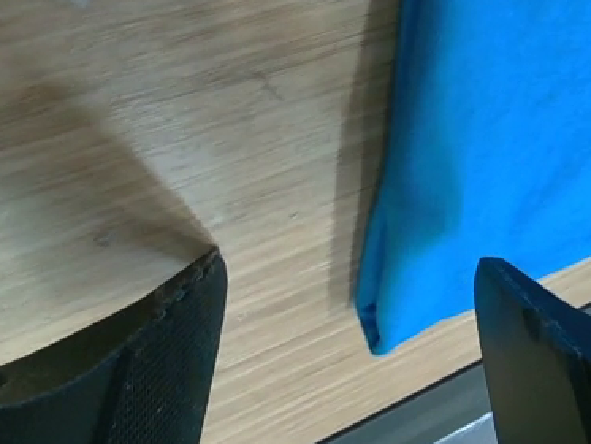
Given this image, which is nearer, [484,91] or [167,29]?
[167,29]

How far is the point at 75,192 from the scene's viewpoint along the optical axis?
117 millimetres

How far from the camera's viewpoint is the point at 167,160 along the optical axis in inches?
4.73

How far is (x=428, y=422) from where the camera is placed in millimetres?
371

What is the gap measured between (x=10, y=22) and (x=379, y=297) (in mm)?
121

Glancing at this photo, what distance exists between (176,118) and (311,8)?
31 mm

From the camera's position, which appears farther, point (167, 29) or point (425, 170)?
point (425, 170)

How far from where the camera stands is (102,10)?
0.299ft

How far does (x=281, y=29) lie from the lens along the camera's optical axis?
0.106 metres

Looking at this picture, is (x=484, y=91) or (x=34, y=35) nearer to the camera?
(x=34, y=35)

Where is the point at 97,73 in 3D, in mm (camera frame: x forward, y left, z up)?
(99, 30, 23)

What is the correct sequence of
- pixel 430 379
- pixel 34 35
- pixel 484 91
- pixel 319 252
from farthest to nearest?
1. pixel 430 379
2. pixel 319 252
3. pixel 484 91
4. pixel 34 35

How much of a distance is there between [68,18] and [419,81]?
0.210 ft

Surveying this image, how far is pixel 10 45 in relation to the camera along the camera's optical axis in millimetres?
90

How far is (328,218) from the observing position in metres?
0.159

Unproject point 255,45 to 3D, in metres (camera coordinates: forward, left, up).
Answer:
(0.107, 0.007, 0.031)

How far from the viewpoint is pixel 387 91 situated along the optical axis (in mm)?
130

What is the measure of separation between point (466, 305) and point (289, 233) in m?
0.080

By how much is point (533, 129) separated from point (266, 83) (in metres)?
0.069

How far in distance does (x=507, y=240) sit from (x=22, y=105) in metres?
0.137

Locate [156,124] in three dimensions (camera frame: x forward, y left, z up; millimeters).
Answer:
(112, 24, 17)

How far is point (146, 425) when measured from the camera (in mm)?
96

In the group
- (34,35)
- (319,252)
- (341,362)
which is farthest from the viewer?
(341,362)
